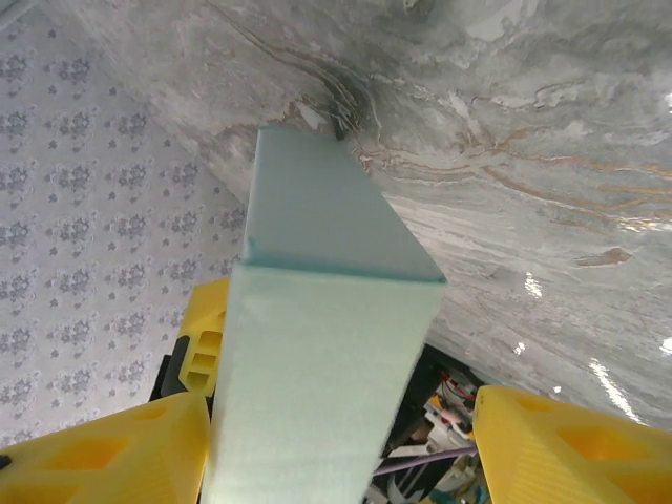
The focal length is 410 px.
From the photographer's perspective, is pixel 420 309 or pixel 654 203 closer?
pixel 420 309

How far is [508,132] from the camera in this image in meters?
0.122

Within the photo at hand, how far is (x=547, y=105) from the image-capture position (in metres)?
0.104

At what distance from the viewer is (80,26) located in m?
0.476

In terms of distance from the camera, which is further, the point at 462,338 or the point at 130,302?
the point at 130,302

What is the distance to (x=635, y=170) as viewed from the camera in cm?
10.1

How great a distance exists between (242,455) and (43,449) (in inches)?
1.50

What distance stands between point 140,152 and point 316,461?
0.711 metres

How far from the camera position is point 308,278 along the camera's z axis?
0.071 metres

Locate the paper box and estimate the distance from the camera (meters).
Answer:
[315, 368], 0.084 meters

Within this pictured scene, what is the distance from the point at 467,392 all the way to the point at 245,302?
1.691 feet

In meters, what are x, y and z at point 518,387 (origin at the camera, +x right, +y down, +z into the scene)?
(0.166, 0.125, 0.375)

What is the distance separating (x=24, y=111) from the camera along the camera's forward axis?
0.635 metres

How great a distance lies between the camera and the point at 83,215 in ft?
2.209

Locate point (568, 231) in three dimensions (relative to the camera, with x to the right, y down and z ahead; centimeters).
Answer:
(7.9, -0.7, 13.9)

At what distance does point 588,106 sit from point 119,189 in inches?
28.79

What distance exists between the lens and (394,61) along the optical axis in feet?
0.437

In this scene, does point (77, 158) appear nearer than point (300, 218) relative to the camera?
No
